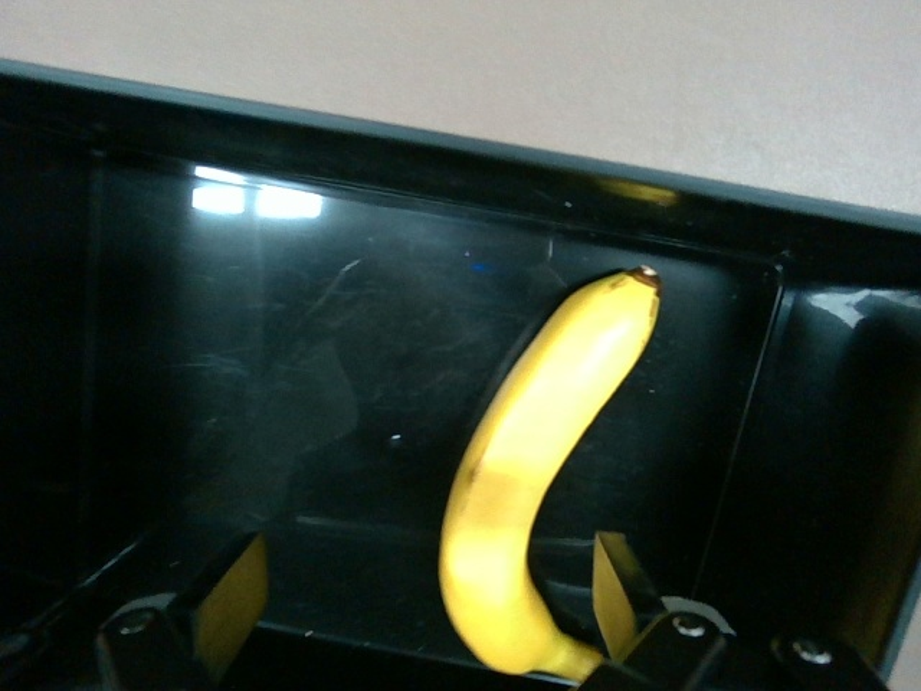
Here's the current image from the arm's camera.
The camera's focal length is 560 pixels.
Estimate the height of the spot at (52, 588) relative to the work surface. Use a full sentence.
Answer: Relative to the work surface, the height of the spot at (52, 588) is 1.7 cm.
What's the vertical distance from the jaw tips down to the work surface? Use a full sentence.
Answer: The tool tip's height over the work surface is 8.8 cm.
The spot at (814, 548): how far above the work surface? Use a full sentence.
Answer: Relative to the work surface, the height of the spot at (814, 548) is 4.8 cm.
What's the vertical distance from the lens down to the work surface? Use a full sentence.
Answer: The lens's height over the work surface is 23.9 cm.
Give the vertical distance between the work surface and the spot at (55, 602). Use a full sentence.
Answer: The spot at (55, 602) is 1.5 cm above the work surface.
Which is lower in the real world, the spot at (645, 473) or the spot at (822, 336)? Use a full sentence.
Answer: Of the spot at (645, 473) and the spot at (822, 336), the spot at (645, 473) is lower.
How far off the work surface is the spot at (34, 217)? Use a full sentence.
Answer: The spot at (34, 217) is 2.8 cm above the work surface.
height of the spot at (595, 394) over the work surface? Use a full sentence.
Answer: Relative to the work surface, the height of the spot at (595, 394) is 3.5 cm.
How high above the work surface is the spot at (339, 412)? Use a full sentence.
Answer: The spot at (339, 412) is 0.0 cm above the work surface.
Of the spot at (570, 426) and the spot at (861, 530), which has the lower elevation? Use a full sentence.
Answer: The one that's lower is the spot at (570, 426).
